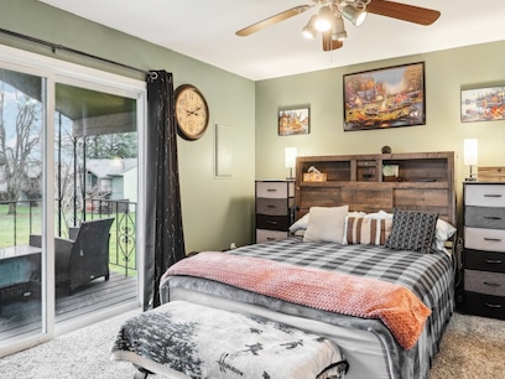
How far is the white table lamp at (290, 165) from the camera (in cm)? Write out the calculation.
Edges: (290, 147), (290, 179)
Real size ≈ 38.7 cm
Apparent size = 179 − 147 = 32 px
Focal length ≈ 390 px
Depth = focal length × real size / apparent size = 390 × 38.7 / 32 = 471.7 cm
